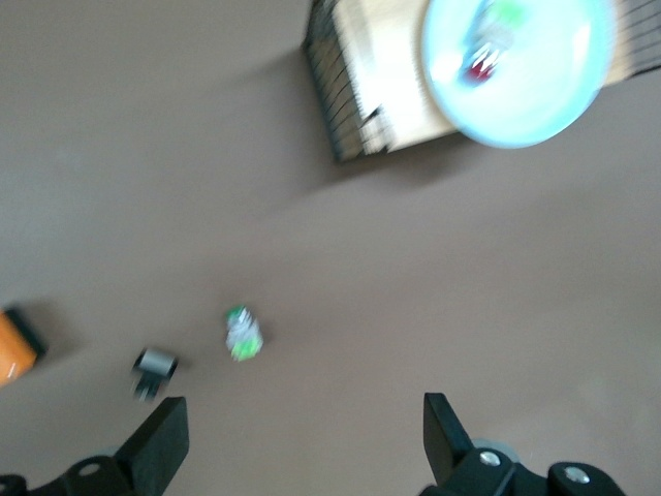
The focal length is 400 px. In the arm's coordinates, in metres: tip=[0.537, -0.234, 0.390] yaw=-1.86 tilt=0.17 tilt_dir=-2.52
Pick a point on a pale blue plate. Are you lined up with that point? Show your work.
Pale blue plate: pixel (549, 78)
Spot straight below the gripper: (286, 243)
Offset right in the picture: about 0.263 m
Offset up in the picture: about 0.182 m
Picture right, in the arm's axes = (cos(yaw), sin(yaw)) = (cos(-1.86), sin(-1.86)) = (-0.285, -0.958)
Picture up, in the arm's axes = (-sin(yaw), cos(yaw)) = (0.958, -0.285)
Move = offset right * picture right + offset up * picture up = 0.263 * (-0.285, -0.958) + 0.182 * (0.958, -0.285) = (0.099, -0.304) m
Goal = tip + move = (0.537, -0.234) + (0.099, -0.304) = (0.636, -0.538) m
Length of the move = sqrt(0.099^2 + (-0.304)^2) = 0.320 m
Lined up (within 0.02 m)? 0.320 >= 0.02, so no
